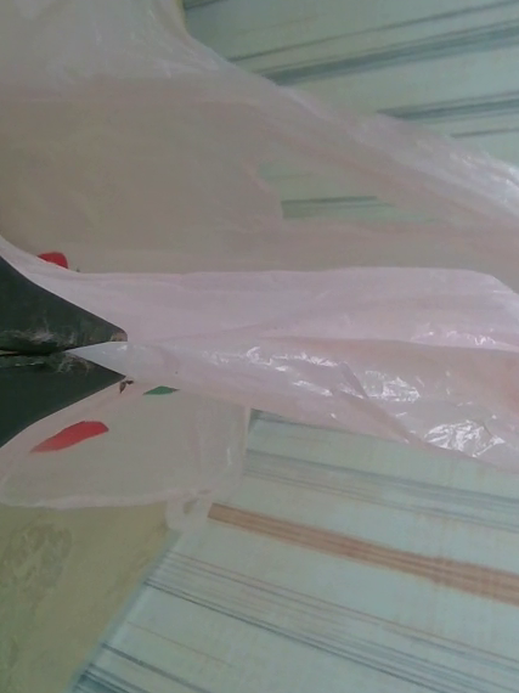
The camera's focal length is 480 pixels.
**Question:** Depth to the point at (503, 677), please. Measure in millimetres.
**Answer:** 492 mm

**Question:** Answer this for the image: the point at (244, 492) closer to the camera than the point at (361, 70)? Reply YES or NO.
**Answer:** NO

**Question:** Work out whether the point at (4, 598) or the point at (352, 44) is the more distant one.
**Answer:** the point at (352, 44)

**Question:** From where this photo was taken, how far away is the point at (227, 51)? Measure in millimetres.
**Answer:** 695 mm

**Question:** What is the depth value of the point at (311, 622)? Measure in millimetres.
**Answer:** 572 mm

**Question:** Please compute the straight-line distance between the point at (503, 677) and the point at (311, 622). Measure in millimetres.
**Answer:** 208 mm

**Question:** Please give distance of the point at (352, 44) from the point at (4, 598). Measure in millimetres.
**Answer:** 749 mm

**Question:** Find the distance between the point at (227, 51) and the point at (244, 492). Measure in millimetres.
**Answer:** 671 mm

